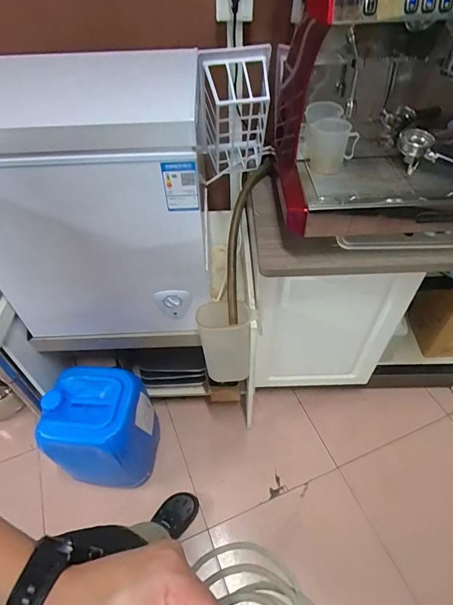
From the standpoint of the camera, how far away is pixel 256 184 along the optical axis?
102.1 cm

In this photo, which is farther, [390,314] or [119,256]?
[390,314]

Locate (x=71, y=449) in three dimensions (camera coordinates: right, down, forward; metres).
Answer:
(-0.435, 0.411, 1.044)

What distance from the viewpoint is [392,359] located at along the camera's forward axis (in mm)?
1396

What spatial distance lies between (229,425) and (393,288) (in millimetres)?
785

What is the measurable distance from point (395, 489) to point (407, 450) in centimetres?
14.1

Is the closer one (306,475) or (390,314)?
(390,314)

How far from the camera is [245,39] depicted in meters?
0.929

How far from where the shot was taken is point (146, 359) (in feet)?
4.162

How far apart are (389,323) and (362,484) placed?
23.05 inches

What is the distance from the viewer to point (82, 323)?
1.059m

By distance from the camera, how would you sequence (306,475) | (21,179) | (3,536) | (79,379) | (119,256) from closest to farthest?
1. (3,536)
2. (21,179)
3. (119,256)
4. (79,379)
5. (306,475)

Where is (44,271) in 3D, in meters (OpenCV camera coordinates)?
(-0.460, -0.080, 0.944)

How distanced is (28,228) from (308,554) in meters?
1.237

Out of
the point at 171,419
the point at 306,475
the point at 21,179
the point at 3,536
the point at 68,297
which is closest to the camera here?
the point at 3,536

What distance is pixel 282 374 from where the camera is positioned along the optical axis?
1.342 m

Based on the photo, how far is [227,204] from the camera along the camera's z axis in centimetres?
123.7

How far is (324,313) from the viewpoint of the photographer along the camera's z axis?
1.084 m

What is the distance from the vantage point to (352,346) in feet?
3.993

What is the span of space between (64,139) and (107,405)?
0.719 m

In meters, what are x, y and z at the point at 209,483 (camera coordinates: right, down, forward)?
(-0.060, 0.628, 1.294)

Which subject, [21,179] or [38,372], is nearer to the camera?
[21,179]

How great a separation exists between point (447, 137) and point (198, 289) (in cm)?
68.2
